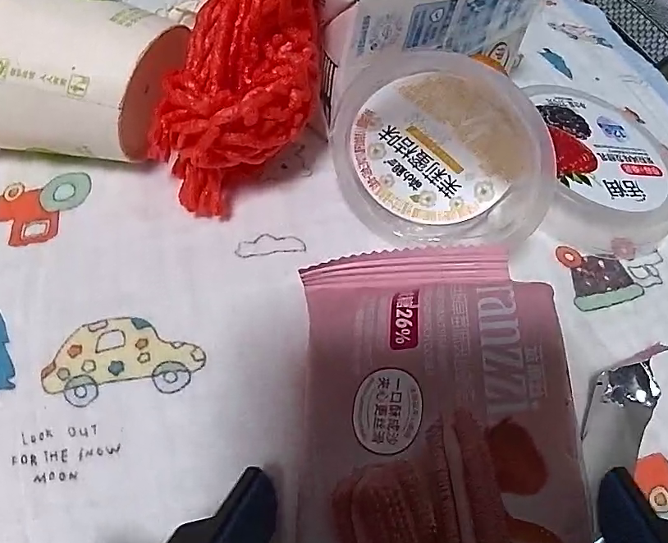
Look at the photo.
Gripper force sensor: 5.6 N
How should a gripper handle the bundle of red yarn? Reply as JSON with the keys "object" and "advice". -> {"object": "red yarn bundle", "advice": "Grip it around the thick middle and lift slowly so loose strands don't snag or tangle."}
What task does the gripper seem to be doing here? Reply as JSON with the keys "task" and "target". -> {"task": "reaching for or picking up a snack packet", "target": "pink packet between the gripper fingers"}
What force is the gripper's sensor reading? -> 5.6 N
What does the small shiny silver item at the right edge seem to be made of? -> Foil or foil-lined plastic
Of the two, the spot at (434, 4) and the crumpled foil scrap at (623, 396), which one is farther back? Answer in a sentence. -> Comparing the spot at (434, 4) with the crumpled foil scrap at (623, 396), the object at greater depth is the spot at (434, 4).
